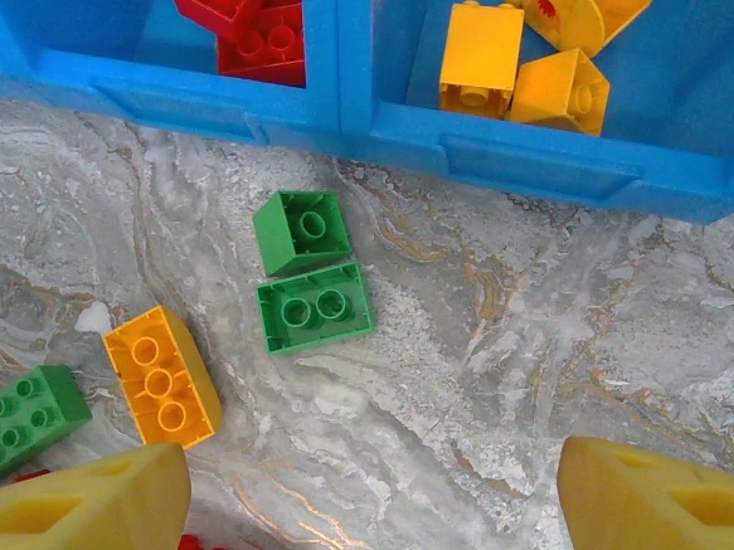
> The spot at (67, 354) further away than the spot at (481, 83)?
yes
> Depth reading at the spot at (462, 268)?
Approximately 0.233 metres.
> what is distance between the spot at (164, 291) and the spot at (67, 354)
roughly 0.060 metres
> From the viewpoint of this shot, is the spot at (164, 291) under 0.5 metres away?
yes
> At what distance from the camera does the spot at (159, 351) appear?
It's 0.221 metres away.
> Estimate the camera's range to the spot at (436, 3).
0.253 metres or so.
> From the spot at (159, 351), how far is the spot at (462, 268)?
About 0.145 metres.
